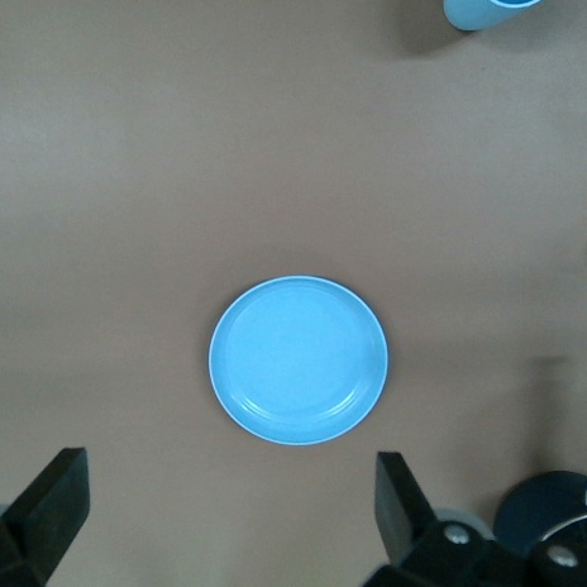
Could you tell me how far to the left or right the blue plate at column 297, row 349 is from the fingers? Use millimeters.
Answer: Roughly 48 millimeters right.
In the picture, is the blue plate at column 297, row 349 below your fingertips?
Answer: No.
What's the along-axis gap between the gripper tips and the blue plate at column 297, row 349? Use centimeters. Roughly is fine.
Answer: Roughly 39 centimeters ahead of the tips.
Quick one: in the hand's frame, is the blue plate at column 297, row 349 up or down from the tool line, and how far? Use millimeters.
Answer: The gripper should go 59 millimeters down.
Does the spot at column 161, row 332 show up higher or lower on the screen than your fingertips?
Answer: In the photo, the spot at column 161, row 332 appears higher than the fingertips.
